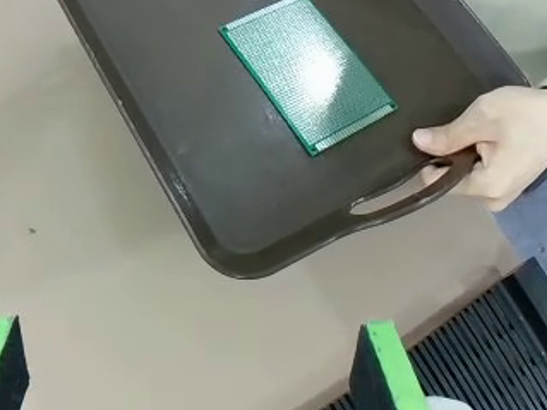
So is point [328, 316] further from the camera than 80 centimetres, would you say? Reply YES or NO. NO.
